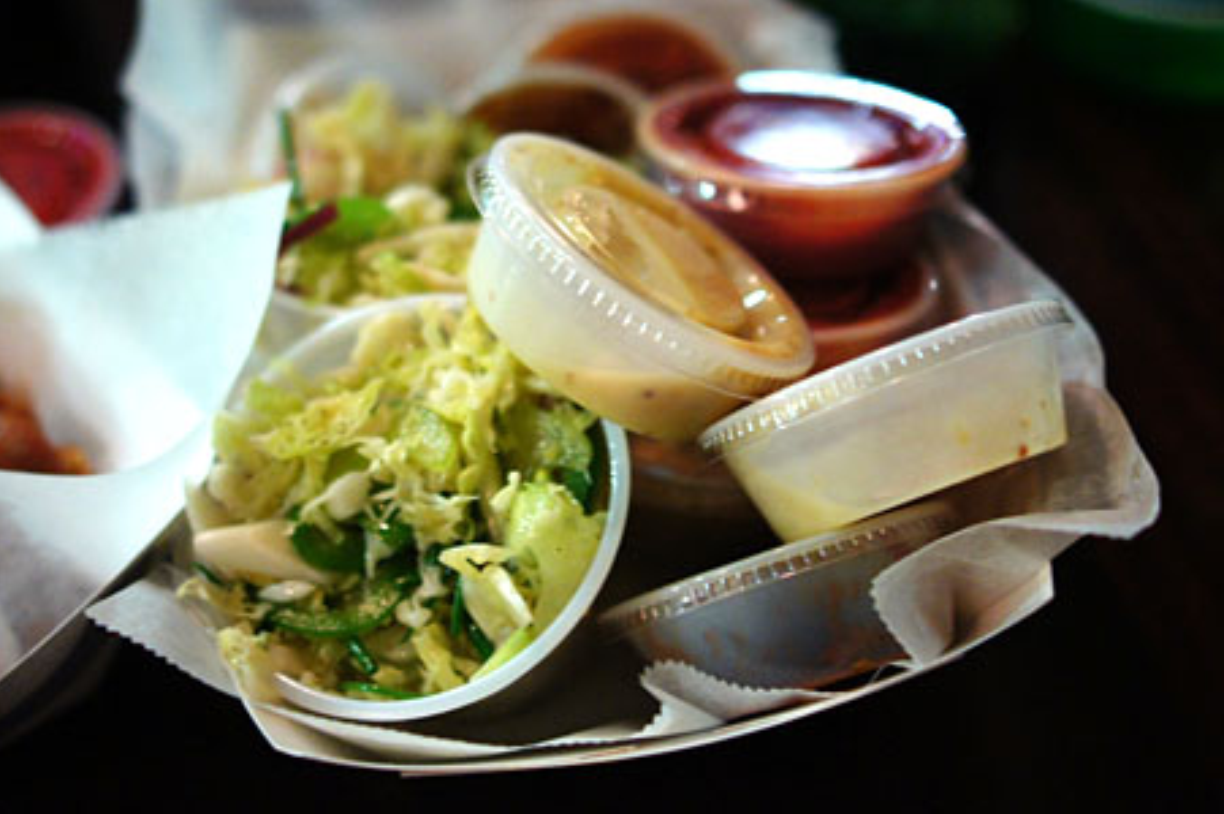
The small plastic container located at <546, 644> lies at roughly 32.0 cm from the camera.
Seen from the camera, pixel <1222, 481> lies at a depth of 38.5 cm.
The camera sees the translucent plastic ramekin located at <899, 421> at a depth of 31.5 cm.
The distance of the translucent plastic ramekin located at <899, 421> from the clear plastic lid located at <883, 370> is about 1.0 cm.
